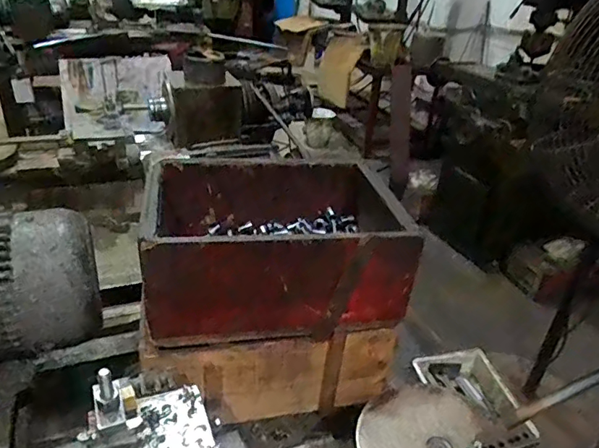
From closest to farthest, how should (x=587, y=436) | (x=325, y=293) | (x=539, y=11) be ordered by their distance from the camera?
(x=325, y=293) < (x=587, y=436) < (x=539, y=11)

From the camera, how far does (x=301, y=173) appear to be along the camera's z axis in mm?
792

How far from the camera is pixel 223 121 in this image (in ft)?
4.172

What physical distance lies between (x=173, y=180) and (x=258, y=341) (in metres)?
0.279

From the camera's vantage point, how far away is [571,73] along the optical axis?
3.385ft

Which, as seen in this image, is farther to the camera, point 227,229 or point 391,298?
point 227,229

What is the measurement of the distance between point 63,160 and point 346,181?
0.765 metres

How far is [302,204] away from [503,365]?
1.416m

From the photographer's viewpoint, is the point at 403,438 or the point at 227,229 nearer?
the point at 403,438

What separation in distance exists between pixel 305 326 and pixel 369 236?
156mm

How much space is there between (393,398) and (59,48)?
2539 mm

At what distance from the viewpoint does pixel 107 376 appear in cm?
45.9

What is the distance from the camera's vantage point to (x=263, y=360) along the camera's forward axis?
2.251 feet

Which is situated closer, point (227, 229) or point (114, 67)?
point (227, 229)

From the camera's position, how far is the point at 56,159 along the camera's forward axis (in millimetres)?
1227

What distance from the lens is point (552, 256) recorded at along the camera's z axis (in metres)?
2.210

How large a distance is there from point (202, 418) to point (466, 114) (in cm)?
197.3

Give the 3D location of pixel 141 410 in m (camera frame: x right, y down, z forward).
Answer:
(-0.163, 0.192, 0.515)

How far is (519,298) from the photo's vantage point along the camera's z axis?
2.279 metres

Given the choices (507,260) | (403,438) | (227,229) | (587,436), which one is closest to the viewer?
(403,438)

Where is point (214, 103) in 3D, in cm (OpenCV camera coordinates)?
(-21.0, -29.8, 123.7)

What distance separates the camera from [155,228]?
0.586 meters

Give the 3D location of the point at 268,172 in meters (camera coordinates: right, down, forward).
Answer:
(-0.048, -0.081, 0.781)
